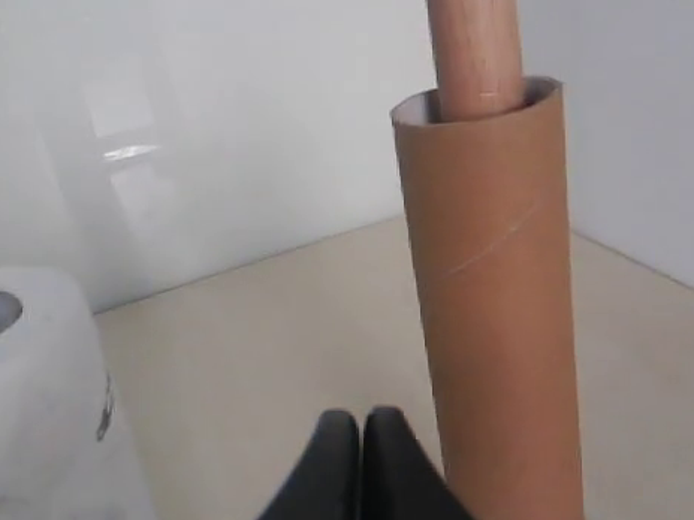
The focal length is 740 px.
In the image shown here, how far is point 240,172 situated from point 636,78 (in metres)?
0.393

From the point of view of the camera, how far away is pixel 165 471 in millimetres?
509

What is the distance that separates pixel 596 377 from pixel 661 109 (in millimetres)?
209

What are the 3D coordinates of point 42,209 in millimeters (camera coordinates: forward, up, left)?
(710, 47, 288)

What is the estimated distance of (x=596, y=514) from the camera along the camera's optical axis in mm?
400

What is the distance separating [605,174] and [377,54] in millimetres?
271

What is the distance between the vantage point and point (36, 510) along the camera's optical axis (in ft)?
0.623

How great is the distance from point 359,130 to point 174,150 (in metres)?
0.197

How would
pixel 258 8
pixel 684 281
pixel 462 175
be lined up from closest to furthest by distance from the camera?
1. pixel 462 175
2. pixel 684 281
3. pixel 258 8

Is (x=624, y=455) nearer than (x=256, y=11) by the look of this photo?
Yes

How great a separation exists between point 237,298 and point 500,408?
0.527 m

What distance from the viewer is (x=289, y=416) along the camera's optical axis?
0.540m

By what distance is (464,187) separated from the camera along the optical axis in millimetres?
208

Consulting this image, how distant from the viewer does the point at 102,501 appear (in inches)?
8.06

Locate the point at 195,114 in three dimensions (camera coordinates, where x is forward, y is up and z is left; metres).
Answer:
(0.728, 0.143, 0.148)

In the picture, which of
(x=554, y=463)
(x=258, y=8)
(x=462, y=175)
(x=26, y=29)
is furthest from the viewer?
(x=258, y=8)

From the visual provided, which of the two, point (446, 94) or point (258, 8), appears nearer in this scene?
point (446, 94)

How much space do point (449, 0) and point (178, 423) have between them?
43.2 centimetres

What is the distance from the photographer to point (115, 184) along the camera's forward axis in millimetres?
727

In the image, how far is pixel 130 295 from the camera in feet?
2.543

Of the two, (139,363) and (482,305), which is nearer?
(482,305)

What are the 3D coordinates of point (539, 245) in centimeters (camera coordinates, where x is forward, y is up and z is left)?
(21.7, 0.4, -5.7)

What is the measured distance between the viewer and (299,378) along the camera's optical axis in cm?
58.3
